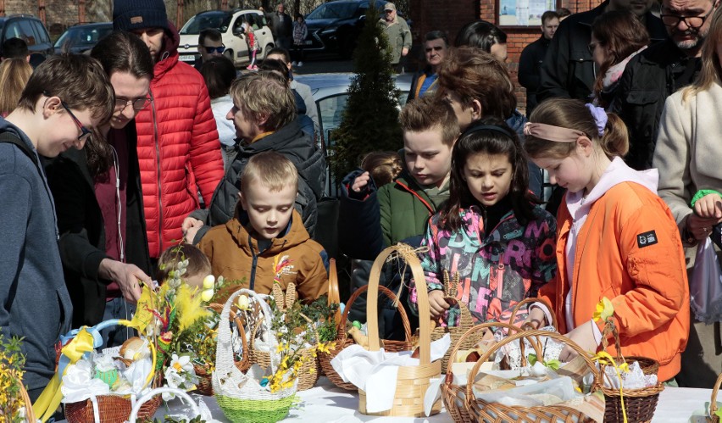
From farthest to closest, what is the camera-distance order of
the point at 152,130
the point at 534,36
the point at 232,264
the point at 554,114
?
the point at 534,36 → the point at 152,130 → the point at 232,264 → the point at 554,114

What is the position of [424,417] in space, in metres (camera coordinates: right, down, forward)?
(0.19, 0.62, 2.55)

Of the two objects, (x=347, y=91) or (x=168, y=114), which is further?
(x=347, y=91)

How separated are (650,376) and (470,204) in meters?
1.20

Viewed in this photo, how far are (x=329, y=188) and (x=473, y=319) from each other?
4271mm

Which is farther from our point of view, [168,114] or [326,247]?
[326,247]

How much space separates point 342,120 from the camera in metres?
7.43

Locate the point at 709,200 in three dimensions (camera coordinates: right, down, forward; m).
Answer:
(1.25, -0.04, 3.02)

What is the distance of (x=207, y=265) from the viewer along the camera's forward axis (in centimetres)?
348

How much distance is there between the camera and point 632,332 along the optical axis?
8.98 feet

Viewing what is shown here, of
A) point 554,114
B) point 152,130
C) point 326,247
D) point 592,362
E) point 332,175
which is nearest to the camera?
point 592,362

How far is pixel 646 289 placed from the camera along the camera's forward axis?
109 inches

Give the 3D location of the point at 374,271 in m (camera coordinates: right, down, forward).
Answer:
(0.04, 0.19, 2.71)

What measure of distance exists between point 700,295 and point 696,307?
5 centimetres

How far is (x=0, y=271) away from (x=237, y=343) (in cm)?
77

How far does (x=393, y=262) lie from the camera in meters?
3.94

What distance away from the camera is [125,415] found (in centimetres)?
235

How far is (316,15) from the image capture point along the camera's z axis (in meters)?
26.3

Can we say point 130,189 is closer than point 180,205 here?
Yes

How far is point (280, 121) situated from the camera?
14.1 feet

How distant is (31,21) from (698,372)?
18.1 meters

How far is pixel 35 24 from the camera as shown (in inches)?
738

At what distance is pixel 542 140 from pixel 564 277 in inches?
19.7
